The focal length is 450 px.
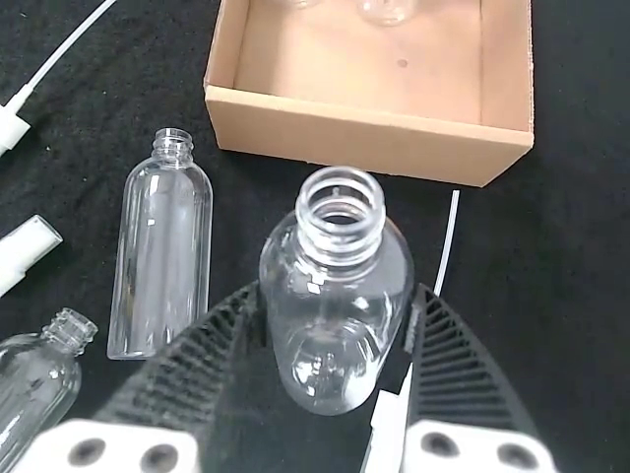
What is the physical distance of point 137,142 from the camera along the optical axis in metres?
0.242

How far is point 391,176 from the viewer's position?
0.244m

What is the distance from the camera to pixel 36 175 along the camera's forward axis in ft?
0.756

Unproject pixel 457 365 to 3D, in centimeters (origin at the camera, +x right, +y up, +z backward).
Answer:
(3.3, -3.0, -9.9)

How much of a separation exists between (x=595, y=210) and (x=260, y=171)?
185 millimetres

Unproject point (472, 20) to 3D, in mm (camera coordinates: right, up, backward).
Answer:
(97, 125, -268)

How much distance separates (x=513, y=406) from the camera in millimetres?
87

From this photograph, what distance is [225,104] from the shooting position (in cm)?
19.8

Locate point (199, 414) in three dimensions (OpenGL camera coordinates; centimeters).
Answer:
(-2.1, -3.5, -8.7)

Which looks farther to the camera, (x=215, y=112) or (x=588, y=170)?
(x=588, y=170)

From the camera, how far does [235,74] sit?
0.829ft

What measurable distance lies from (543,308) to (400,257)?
0.150 meters

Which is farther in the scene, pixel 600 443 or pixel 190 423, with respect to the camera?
pixel 600 443

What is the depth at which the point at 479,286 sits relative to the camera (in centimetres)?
23.3

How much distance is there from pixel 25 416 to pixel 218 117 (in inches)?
6.16

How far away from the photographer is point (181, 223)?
20.8 centimetres

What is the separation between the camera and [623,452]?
217 millimetres

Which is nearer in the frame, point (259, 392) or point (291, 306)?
point (291, 306)

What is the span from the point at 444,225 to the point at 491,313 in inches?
2.01

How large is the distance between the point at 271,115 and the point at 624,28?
0.244 m

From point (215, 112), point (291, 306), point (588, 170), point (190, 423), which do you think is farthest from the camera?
point (588, 170)

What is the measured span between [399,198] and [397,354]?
8.1 centimetres

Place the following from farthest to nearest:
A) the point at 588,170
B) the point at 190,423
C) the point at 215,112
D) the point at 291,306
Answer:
the point at 588,170 → the point at 215,112 → the point at 291,306 → the point at 190,423
